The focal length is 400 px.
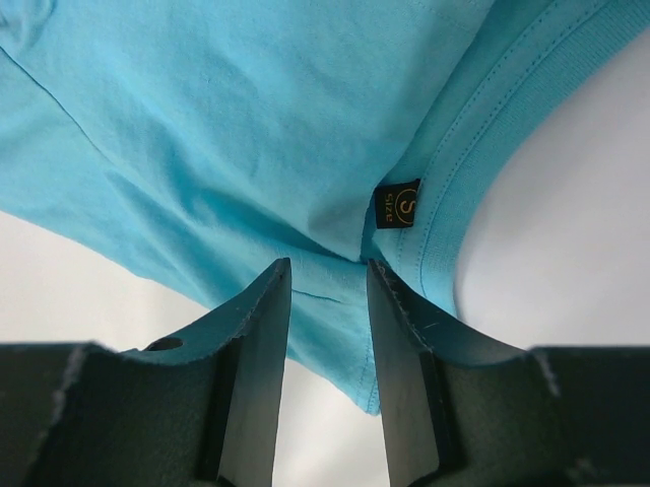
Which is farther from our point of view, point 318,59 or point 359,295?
point 359,295

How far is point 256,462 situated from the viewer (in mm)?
89

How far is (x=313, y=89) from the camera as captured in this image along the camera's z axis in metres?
0.136

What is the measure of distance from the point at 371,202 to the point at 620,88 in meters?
0.085

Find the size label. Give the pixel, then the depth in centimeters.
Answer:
[397,204], 15.1 centimeters

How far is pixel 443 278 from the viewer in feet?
0.533

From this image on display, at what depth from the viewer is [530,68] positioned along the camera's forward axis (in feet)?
0.400

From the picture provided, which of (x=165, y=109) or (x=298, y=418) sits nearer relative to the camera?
(x=165, y=109)

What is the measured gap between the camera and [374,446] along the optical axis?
0.242m

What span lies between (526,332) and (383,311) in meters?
0.091

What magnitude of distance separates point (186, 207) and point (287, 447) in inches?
8.25

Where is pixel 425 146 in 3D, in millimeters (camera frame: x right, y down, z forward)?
(23, -26, 141)

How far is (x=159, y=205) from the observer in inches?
7.08

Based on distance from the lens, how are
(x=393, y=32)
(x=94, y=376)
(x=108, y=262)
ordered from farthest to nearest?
(x=108, y=262), (x=393, y=32), (x=94, y=376)

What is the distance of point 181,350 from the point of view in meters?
0.064

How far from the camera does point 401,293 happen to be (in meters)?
0.106

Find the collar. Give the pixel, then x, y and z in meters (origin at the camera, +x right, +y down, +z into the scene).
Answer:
(488, 132), at (0.043, -0.029, 0.134)

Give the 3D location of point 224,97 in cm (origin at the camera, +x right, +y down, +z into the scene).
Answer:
(-4.9, -4.5, 14.3)

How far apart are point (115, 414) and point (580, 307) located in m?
0.168
